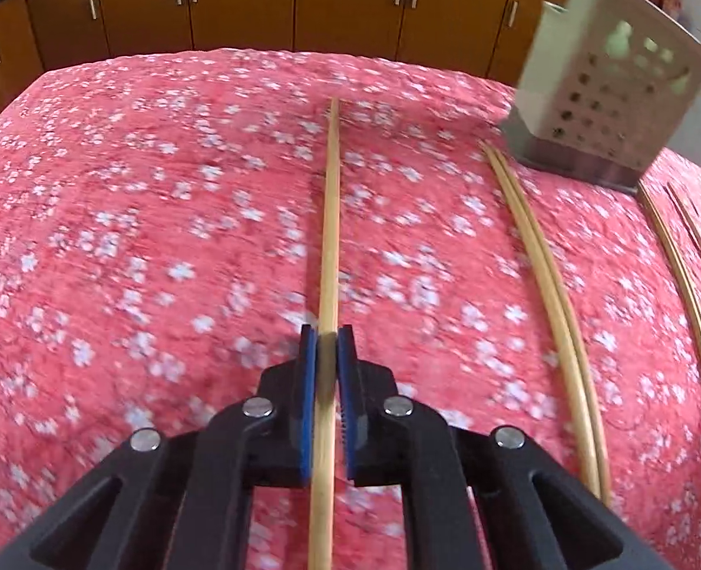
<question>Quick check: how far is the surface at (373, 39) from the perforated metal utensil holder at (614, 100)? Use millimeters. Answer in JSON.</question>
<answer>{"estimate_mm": 1168}</answer>
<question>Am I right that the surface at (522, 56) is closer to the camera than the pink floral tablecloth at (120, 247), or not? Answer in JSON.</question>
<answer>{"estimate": false}</answer>
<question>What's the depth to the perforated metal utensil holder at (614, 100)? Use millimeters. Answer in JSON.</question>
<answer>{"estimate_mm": 161}</answer>
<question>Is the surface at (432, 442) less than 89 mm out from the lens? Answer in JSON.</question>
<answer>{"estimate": true}</answer>
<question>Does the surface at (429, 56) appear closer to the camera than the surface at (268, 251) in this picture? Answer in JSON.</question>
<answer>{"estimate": false}</answer>
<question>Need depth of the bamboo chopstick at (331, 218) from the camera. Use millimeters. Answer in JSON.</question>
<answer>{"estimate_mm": 158}</answer>
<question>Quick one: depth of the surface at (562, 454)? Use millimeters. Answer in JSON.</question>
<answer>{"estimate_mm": 114}</answer>
